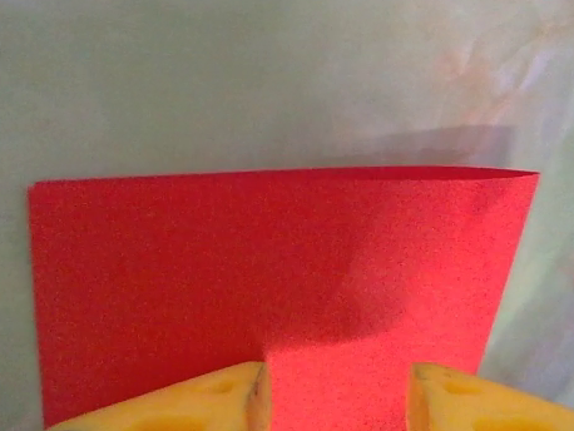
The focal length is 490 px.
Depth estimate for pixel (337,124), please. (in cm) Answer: roughly 9 cm
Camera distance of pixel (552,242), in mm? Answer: roughly 137 mm
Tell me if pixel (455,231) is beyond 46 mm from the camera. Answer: yes
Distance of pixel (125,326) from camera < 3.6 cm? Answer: no
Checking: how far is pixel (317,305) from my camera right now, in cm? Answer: roughly 10 cm
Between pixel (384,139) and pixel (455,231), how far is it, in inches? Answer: roughly 1 in
